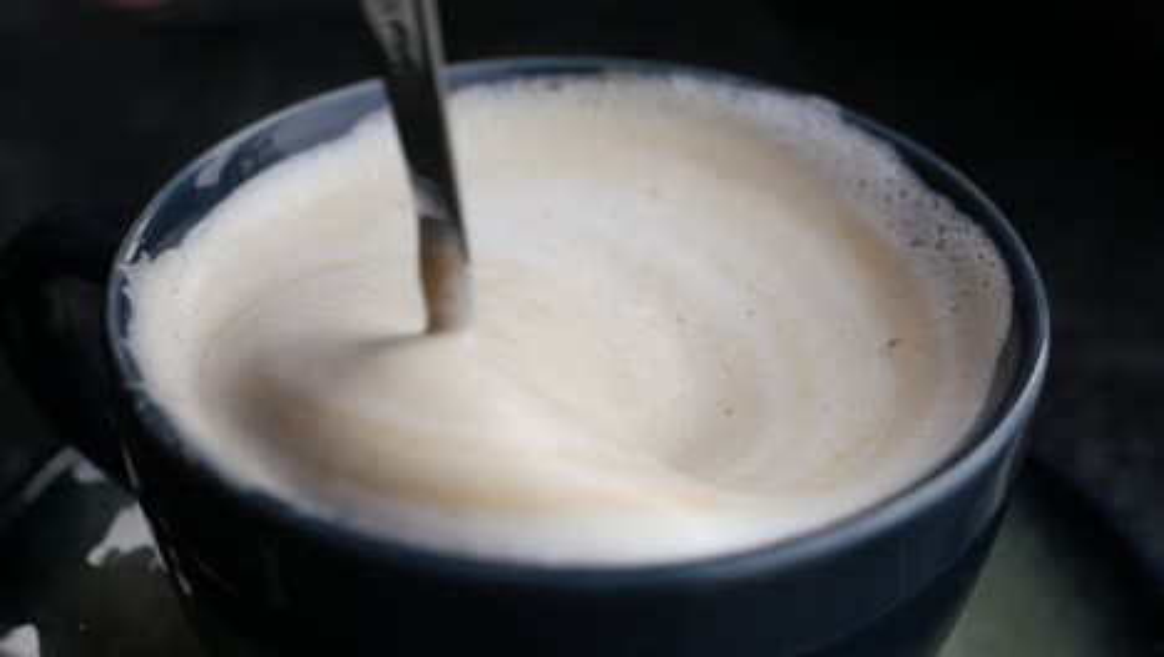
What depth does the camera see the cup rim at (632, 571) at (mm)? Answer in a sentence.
From the viewpoint of this photo, the cup rim at (632, 571) is 213 millimeters away.

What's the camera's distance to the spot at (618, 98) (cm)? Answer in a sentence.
In this image, the depth of the spot at (618, 98) is roughly 30.7 centimeters.

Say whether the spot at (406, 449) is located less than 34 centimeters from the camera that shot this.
yes

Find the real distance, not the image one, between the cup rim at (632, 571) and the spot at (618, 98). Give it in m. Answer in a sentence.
A straight line from the cup rim at (632, 571) to the spot at (618, 98) would be 0.108 meters long.

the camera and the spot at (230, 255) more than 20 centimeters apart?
yes

